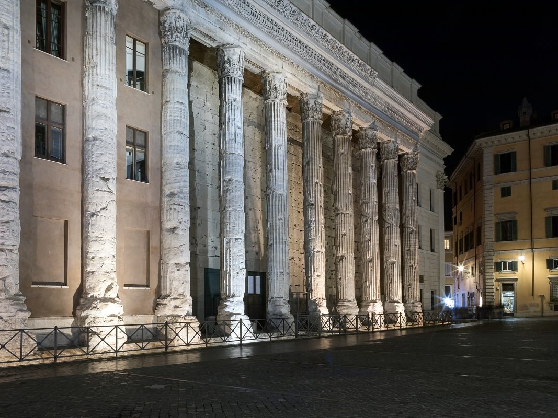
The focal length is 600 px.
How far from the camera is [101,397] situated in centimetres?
831

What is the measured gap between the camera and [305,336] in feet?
70.5

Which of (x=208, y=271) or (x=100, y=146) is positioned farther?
(x=208, y=271)

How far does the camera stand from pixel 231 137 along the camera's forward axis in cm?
2018

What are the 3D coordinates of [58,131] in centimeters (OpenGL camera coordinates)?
(-579, 202, -1562)

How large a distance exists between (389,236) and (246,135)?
404 inches

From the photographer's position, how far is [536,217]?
4473 centimetres

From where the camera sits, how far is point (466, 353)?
14807 mm

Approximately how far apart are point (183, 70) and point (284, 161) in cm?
587

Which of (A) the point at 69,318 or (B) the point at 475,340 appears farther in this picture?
(B) the point at 475,340

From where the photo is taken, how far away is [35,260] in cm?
1458

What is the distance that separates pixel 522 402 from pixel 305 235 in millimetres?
16737

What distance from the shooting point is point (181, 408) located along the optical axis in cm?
755

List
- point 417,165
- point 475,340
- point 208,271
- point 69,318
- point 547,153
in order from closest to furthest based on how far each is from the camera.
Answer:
1. point 69,318
2. point 475,340
3. point 208,271
4. point 417,165
5. point 547,153

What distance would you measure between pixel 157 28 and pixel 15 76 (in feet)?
19.3

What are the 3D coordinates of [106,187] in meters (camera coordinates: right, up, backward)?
(-4.51, 0.55, -15.60)

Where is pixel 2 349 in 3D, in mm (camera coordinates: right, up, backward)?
(-5767, -2938, -12405)

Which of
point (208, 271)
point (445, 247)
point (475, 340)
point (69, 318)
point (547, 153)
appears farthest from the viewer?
point (445, 247)

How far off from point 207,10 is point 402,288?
20.8m

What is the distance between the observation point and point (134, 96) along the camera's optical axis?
1787 centimetres

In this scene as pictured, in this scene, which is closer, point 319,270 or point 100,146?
point 100,146

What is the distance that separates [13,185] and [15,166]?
0.46 m

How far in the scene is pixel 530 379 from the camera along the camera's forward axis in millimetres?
10152
